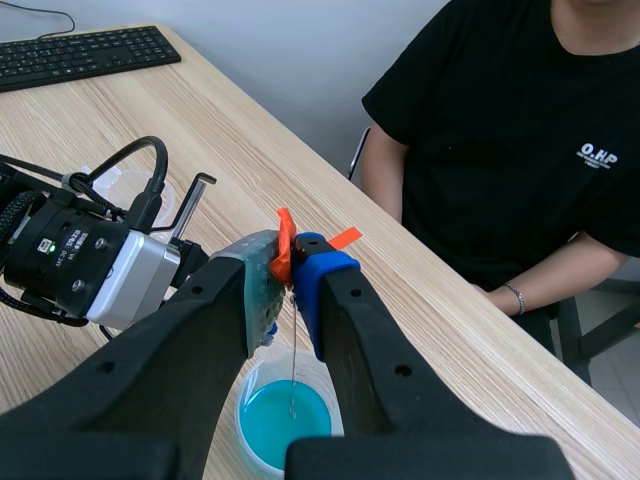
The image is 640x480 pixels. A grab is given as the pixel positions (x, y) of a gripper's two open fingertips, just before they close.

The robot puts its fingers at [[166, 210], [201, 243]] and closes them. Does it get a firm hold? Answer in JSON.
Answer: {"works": true}

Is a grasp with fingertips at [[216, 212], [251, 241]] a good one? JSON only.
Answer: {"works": false, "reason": "finger_hits_object"}

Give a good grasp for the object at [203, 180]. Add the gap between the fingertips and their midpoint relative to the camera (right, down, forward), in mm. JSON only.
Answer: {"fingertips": [[178, 203], [214, 230]], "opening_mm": 34, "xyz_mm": [-89, -15, 267]}

